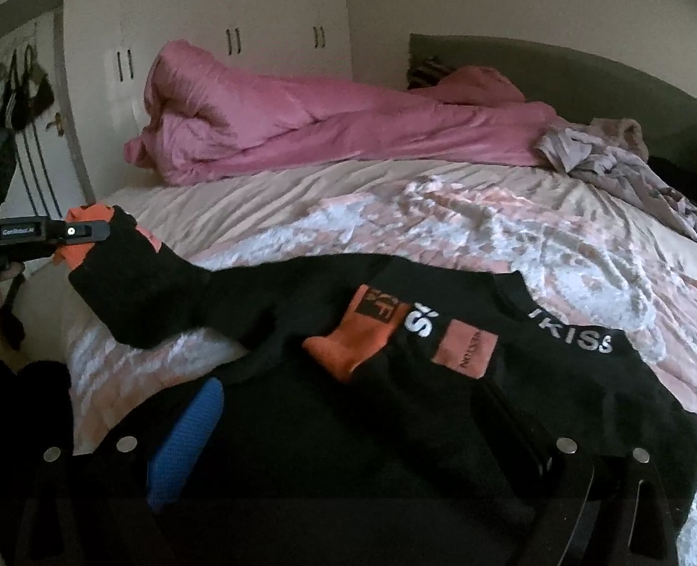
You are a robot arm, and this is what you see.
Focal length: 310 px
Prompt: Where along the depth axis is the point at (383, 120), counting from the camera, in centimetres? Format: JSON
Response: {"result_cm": 77.4}

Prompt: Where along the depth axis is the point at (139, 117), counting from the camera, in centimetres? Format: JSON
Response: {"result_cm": 139.1}

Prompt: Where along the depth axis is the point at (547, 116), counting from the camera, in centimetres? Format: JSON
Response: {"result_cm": 107.9}

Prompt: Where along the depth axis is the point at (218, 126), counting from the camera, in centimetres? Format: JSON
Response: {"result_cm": 63.3}

